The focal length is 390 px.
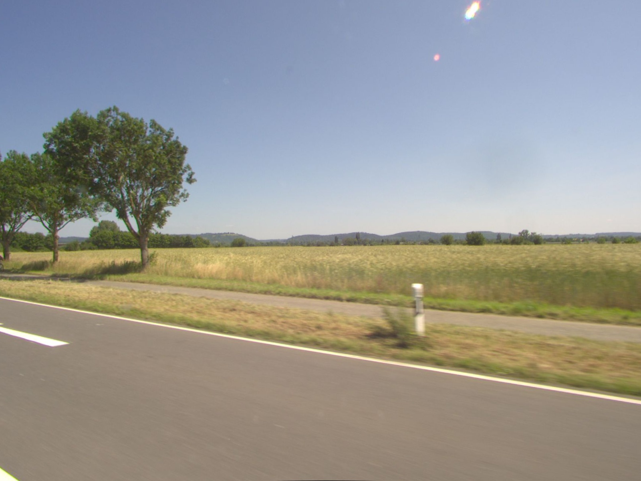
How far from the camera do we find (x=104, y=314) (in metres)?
9.47

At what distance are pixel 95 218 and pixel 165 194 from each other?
13595 millimetres

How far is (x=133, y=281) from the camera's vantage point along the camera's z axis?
68.8 feet

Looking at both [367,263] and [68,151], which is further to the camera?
[68,151]

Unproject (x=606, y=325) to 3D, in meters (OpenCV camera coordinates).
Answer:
(6.50, 1.87, 8.85)

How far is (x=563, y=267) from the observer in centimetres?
1138

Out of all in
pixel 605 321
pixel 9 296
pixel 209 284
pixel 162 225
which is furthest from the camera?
pixel 162 225

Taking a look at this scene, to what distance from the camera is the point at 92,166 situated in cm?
2415

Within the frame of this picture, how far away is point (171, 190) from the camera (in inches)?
934

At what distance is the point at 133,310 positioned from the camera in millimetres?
9751

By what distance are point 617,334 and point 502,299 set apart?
4262 millimetres

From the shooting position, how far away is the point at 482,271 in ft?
43.6

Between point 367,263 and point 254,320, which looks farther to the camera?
point 367,263

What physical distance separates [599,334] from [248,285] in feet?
42.7

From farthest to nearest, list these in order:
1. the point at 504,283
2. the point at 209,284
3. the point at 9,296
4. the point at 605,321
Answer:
the point at 209,284 > the point at 9,296 > the point at 504,283 > the point at 605,321

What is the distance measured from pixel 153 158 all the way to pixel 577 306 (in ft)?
70.2

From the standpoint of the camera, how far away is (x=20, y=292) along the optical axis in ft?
44.6

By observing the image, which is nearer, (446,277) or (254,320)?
(254,320)

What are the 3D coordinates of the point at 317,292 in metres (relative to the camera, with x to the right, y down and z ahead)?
(-0.11, 1.79, 13.86)

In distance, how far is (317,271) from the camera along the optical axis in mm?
16964

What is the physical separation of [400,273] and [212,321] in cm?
839

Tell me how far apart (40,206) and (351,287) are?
31.2 meters

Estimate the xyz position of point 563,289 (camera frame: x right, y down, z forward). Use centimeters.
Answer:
(708, 138, 1134)
